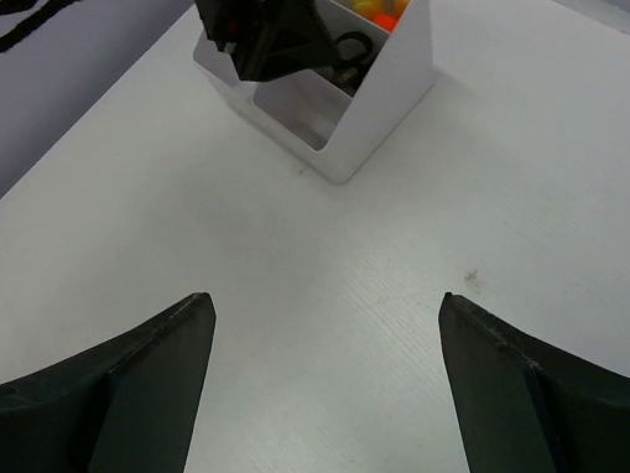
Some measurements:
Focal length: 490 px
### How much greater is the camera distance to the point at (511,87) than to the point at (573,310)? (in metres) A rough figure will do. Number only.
0.08

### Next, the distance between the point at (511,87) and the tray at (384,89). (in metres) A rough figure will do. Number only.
0.13

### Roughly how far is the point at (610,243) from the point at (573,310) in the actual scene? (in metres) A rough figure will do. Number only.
0.06

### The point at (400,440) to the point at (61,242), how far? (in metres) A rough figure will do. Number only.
0.42

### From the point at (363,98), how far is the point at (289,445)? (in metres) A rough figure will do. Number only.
0.29

